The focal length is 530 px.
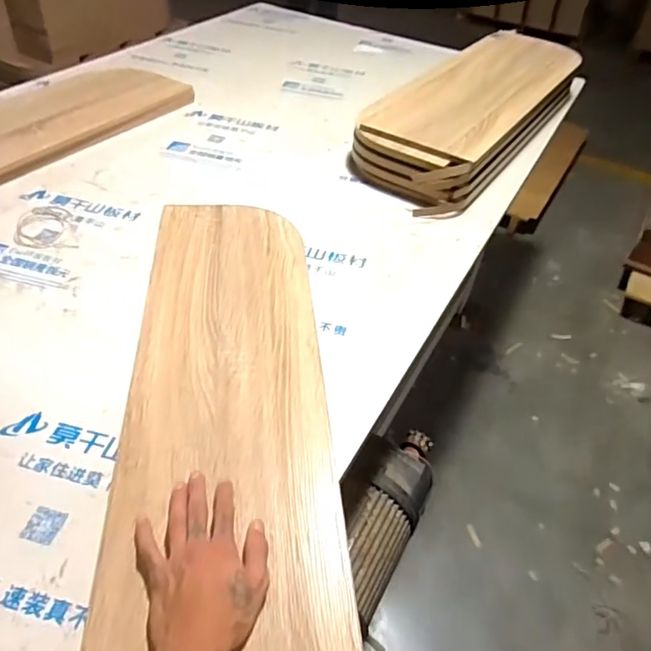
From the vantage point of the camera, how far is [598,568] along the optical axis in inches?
53.30

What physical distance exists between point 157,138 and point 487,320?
1.36m

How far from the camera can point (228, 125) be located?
1.15 meters

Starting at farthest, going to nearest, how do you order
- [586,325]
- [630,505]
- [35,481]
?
[586,325] → [630,505] → [35,481]

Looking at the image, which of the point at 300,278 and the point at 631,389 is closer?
the point at 300,278

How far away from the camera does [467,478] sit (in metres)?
1.43

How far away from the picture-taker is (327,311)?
0.76 meters

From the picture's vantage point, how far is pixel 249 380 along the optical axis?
2.148 feet

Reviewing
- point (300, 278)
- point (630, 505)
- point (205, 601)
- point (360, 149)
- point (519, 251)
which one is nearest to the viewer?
point (205, 601)

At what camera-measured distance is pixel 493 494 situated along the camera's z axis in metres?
1.39

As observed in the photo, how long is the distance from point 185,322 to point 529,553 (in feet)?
3.52

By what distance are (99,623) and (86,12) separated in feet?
7.46

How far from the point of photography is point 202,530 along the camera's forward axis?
492mm

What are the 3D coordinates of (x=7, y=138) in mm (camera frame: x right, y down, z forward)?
(-590, -347, 981)

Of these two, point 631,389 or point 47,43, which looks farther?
point 47,43

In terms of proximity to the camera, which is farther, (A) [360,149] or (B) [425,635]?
(B) [425,635]

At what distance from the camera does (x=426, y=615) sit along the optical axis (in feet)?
3.89

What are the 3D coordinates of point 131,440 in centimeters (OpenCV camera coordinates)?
(-21.4, 12.7, 58.4)

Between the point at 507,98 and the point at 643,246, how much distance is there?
103.8cm

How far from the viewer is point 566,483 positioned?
1.42 metres

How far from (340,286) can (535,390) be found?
3.812 feet

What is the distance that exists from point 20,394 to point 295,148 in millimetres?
712

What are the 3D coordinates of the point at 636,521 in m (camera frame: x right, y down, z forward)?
(0.828, 0.522, 1.406)
